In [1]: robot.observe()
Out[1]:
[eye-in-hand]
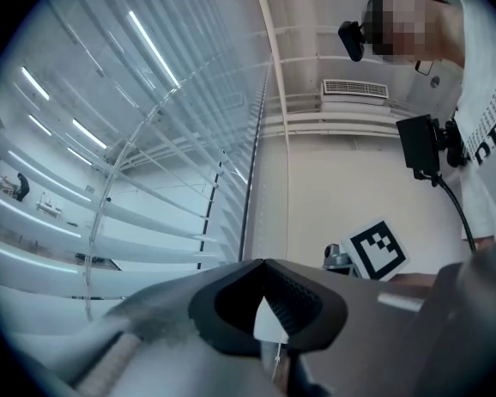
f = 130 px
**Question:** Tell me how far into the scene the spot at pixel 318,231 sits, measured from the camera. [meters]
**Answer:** The depth is 1.39m.

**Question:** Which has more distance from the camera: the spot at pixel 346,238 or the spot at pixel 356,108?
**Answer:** The spot at pixel 356,108 is further.

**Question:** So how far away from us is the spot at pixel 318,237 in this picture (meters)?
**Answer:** Approximately 1.37m.

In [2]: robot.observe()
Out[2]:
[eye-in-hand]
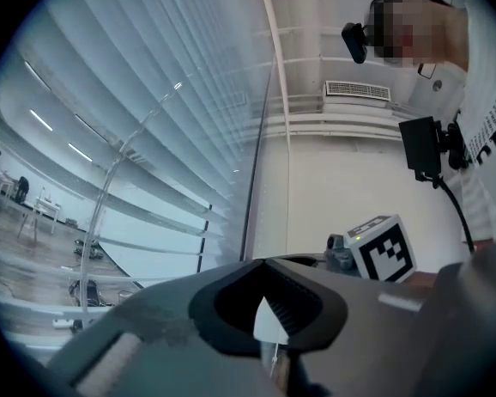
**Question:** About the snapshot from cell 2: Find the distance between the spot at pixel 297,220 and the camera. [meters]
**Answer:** I'd say 1.52m.

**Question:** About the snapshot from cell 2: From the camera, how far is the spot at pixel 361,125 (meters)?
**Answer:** Depth: 1.31m.

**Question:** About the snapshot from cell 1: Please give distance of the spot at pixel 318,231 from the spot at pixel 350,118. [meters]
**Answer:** About 1.64m apart.

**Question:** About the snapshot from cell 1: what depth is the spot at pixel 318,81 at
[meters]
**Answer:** Maybe 1.37m.

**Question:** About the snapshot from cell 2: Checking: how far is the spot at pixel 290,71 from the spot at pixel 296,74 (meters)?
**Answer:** I get 0.10m.

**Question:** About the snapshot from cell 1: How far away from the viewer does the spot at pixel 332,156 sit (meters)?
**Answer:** I'd say 1.66m.

